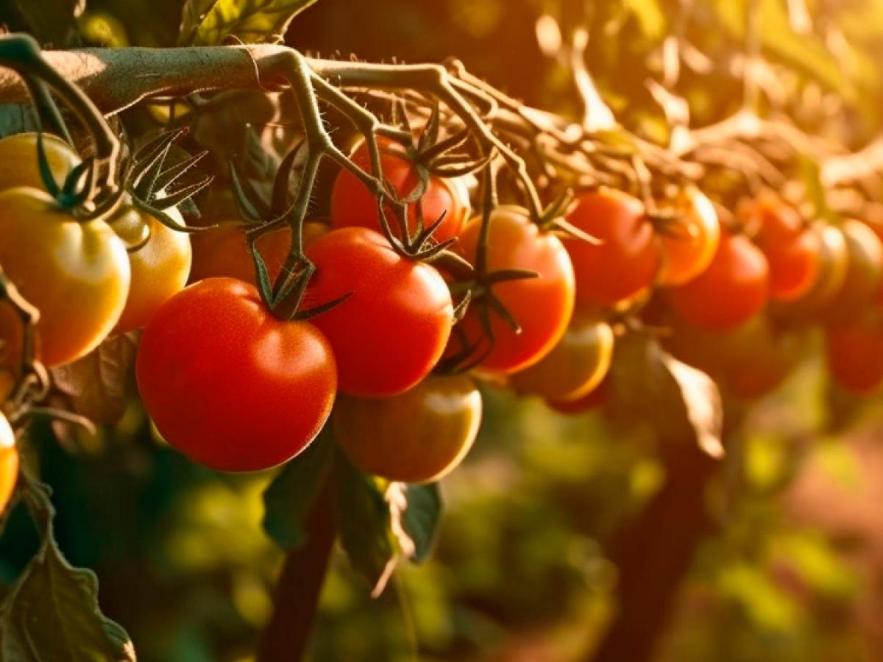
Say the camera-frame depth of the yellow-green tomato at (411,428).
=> approx. 24.1 inches
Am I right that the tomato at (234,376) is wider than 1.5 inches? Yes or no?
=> yes
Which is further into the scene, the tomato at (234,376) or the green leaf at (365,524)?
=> the green leaf
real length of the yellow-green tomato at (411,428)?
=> approx. 1.9 inches
